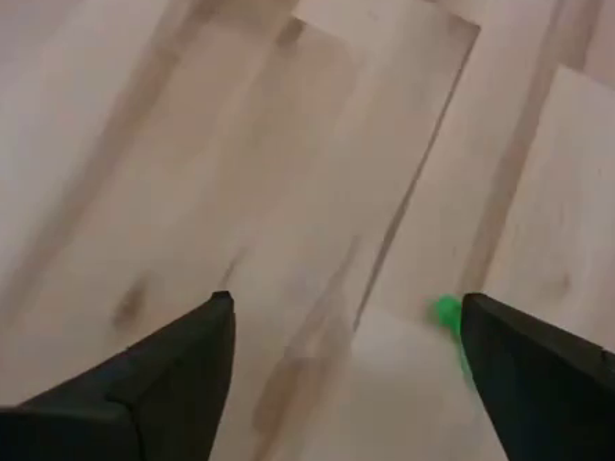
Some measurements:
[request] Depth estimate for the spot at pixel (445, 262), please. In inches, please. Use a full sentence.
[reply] The spot at pixel (445, 262) has a depth from the camera of 7.6 in.
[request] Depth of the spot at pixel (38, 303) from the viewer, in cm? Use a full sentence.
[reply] The spot at pixel (38, 303) has a depth from the camera of 17.1 cm.
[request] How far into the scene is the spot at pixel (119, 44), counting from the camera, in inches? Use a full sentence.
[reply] The spot at pixel (119, 44) is at a depth of 8.0 in.
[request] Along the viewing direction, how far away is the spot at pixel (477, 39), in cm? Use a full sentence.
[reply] In this image, the depth of the spot at pixel (477, 39) is roughly 22.6 cm.
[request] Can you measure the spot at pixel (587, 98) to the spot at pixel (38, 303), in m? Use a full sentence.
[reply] The segment joining the spot at pixel (587, 98) and the spot at pixel (38, 303) has a length of 0.268 m.
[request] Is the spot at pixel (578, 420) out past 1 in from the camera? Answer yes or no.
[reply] Yes.
